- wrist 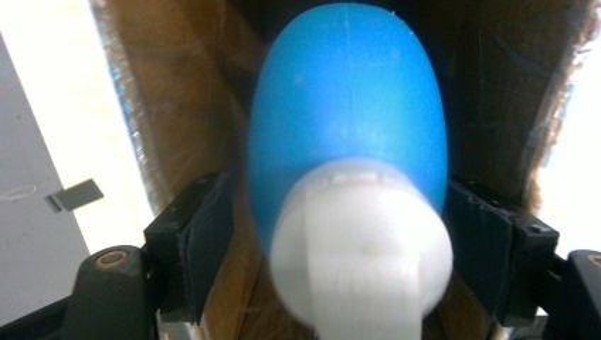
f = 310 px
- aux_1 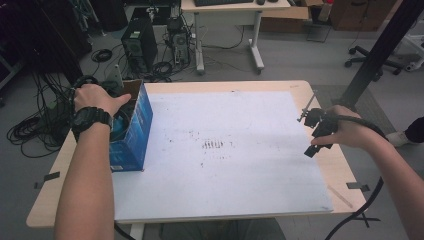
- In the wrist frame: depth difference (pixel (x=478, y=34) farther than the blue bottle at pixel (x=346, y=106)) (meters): 0.033
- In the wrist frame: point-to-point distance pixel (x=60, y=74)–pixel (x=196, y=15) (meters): 0.222
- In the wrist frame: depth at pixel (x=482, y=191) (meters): 0.074
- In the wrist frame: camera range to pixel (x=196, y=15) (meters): 0.107
